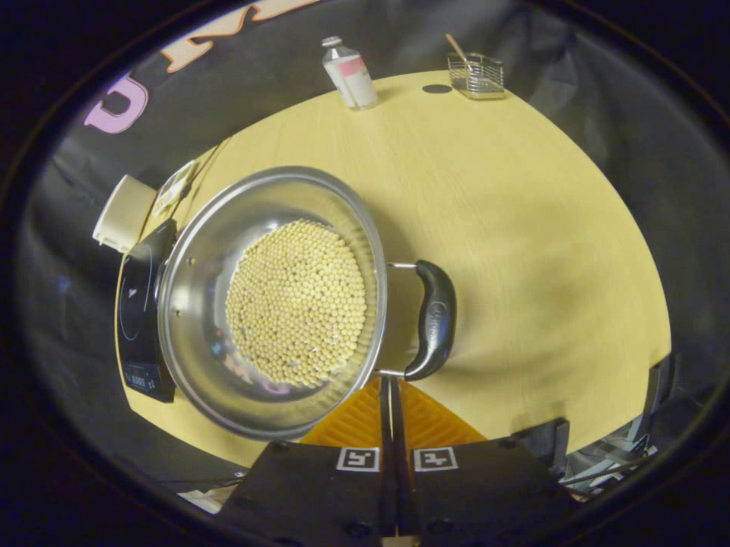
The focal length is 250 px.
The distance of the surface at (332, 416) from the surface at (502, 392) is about 145 mm.
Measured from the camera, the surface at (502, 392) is 154 mm away.
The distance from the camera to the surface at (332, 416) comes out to 95 mm.
